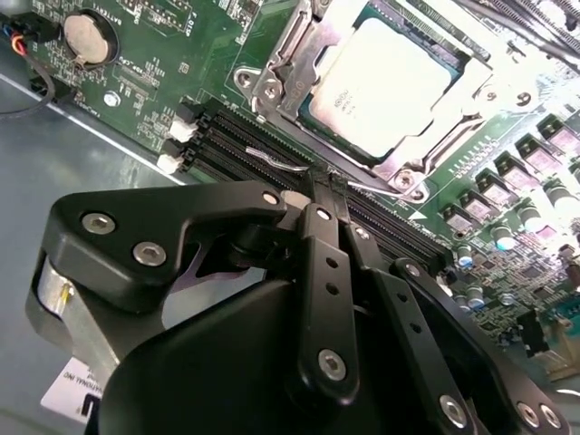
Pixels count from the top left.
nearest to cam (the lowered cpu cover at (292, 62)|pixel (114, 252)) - pixel (114, 252)
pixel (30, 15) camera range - 151 mm
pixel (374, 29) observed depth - 124 mm
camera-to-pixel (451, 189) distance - 163 mm
